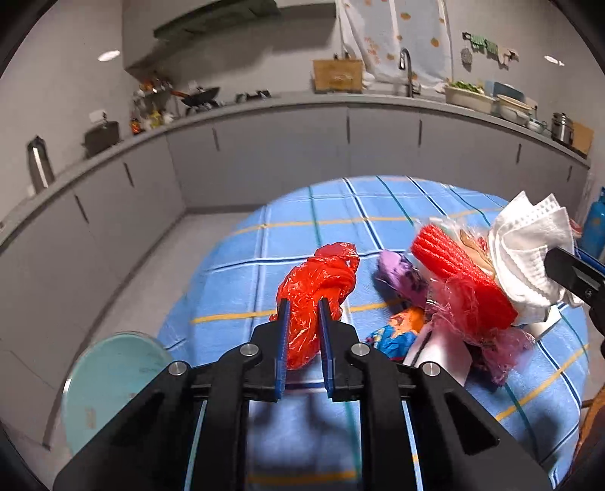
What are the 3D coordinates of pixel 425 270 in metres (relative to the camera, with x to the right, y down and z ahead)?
(0.106, 0.019, 0.182)

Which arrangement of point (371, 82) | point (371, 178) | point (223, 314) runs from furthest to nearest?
point (371, 82) > point (371, 178) > point (223, 314)

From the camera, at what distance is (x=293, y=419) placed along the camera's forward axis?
0.138 meters

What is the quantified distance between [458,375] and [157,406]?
7.08 inches

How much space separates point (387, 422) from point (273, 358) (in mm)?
46

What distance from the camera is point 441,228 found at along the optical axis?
0.184m

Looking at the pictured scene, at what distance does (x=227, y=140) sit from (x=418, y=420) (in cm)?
157.0

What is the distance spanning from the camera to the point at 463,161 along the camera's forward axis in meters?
1.166

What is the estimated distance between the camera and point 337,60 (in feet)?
4.147

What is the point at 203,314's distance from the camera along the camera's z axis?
233 millimetres

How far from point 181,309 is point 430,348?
43.3 cm

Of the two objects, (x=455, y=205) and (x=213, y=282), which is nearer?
(x=213, y=282)

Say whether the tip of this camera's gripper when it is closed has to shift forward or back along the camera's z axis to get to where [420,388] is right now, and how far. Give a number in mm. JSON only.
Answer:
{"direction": "back", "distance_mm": 72}

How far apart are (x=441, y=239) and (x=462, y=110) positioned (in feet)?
4.652

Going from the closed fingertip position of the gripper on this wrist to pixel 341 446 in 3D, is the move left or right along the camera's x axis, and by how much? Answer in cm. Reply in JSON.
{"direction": "right", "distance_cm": 2.7}

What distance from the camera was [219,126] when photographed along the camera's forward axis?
1.274 m

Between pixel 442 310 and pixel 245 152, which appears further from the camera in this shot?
pixel 245 152

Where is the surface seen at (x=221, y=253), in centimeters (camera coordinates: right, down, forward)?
(-11.5, 0.7, 31.8)

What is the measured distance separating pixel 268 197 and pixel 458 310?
152.2 centimetres

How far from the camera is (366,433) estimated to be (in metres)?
0.047

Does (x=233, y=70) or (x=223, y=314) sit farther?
(x=233, y=70)

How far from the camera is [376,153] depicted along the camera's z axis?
1.269 metres

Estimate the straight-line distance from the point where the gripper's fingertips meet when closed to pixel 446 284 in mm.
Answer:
111

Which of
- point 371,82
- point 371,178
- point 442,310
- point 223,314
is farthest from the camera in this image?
point 371,82

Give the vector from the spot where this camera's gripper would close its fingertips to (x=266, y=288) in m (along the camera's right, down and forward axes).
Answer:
(-0.040, 0.010, 0.122)

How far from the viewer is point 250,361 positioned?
7.3 cm

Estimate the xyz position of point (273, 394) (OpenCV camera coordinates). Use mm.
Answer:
(-10, 47, 65)
